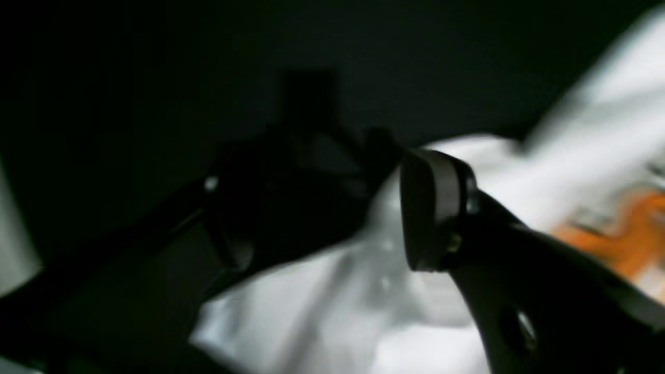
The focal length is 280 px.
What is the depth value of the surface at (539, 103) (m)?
0.150

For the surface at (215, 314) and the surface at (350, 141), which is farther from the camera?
surface at (215, 314)

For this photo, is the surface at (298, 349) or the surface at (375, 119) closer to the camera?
surface at (375, 119)

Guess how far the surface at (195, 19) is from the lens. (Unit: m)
0.200

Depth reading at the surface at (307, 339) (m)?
0.214

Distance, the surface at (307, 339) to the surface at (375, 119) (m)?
0.169

